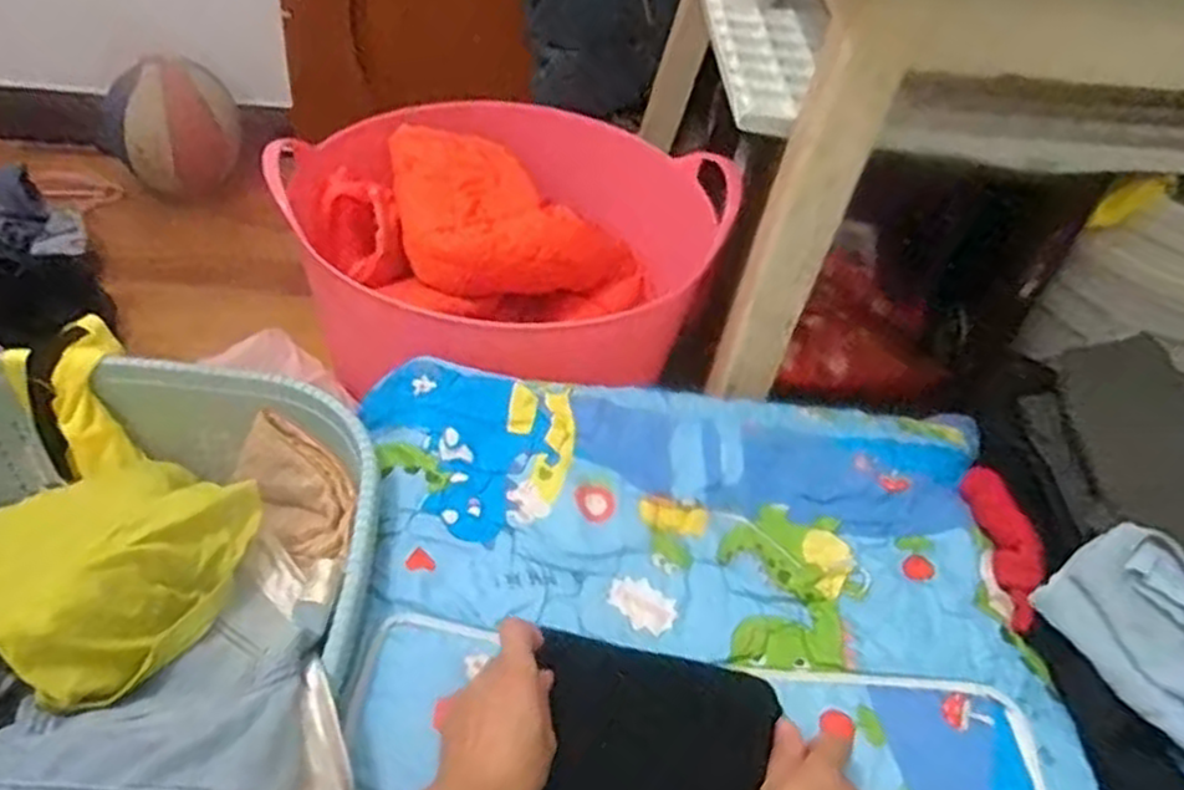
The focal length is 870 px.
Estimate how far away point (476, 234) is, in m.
0.90
